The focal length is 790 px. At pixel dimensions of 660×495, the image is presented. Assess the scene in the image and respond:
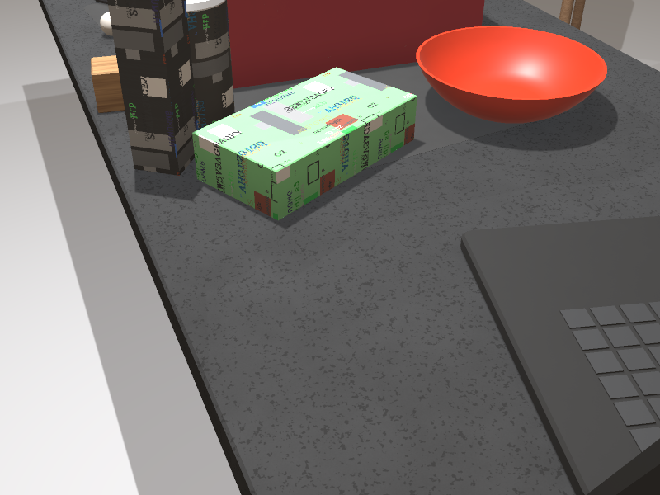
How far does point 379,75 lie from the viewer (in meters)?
0.80

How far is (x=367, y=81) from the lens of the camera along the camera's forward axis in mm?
680

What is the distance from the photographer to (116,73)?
0.70 metres

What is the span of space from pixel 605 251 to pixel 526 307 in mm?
88

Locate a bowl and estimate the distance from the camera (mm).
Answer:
[510, 72], 779 mm

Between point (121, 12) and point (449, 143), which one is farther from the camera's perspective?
point (449, 143)

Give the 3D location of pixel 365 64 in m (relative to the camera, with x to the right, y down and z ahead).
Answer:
(0.037, -0.187, 0.804)

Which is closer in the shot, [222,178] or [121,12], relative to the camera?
[121,12]

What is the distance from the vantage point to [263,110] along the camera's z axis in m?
0.63

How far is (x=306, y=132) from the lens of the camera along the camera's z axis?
23.71 inches

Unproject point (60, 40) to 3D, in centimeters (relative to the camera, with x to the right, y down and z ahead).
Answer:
(-29.8, -22.9, 87.0)

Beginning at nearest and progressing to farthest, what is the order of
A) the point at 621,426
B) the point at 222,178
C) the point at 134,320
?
the point at 621,426
the point at 222,178
the point at 134,320

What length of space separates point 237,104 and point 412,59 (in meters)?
0.20

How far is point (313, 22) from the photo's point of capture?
29.84 inches

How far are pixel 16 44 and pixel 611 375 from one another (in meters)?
2.43

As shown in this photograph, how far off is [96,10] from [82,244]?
735 millimetres

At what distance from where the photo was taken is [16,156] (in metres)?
1.88

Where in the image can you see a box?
[304, 140]

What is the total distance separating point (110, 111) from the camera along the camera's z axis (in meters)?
0.72
